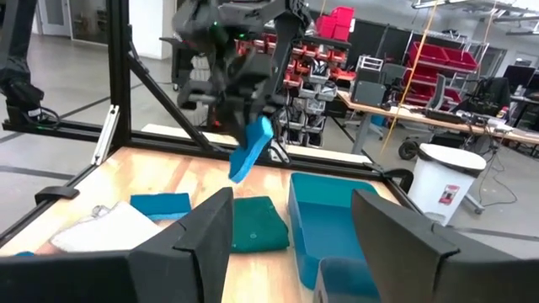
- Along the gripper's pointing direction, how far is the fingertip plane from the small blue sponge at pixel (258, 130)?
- The small blue sponge at pixel (258, 130): 11.5 in.
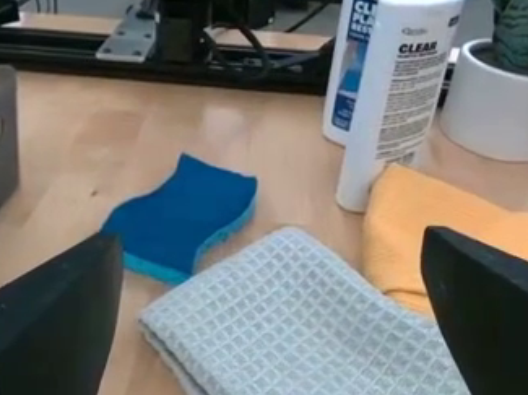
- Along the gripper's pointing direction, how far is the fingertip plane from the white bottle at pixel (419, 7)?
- The white bottle at pixel (419, 7): 8.3 in.
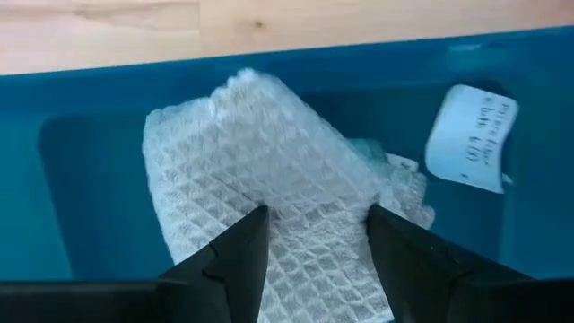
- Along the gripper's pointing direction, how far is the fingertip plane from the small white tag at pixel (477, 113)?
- The small white tag at pixel (477, 113): 1.4 in.
